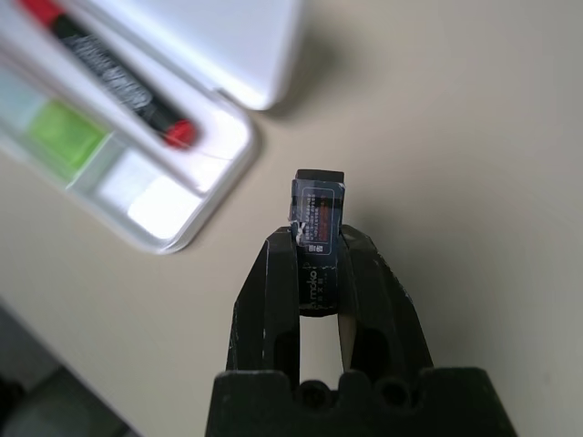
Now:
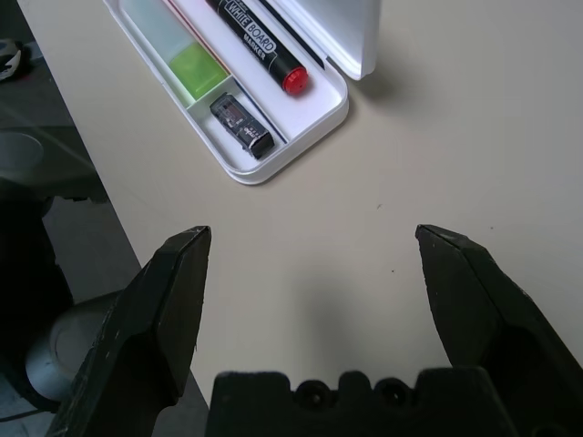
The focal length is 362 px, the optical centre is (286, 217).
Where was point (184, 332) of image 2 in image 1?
on the gripper
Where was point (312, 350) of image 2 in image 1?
hidden
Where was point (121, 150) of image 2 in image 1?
[3, 253]
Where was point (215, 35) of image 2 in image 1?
[74, 83]
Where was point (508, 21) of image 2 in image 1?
[391, 8]
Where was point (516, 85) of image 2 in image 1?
[416, 77]
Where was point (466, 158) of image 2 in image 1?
[388, 167]
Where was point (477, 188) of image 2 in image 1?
[405, 196]
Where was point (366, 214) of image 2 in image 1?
hidden
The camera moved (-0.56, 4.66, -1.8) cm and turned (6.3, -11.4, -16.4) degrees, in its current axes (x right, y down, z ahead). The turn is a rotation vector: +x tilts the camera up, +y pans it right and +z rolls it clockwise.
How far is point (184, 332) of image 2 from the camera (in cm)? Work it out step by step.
In image 1: it moves with the camera, so can't triangulate
Depth by eye: about 9.1 cm
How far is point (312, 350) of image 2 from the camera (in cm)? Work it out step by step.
In image 1: hidden, so can't triangulate
Depth by eye: about 18.0 cm
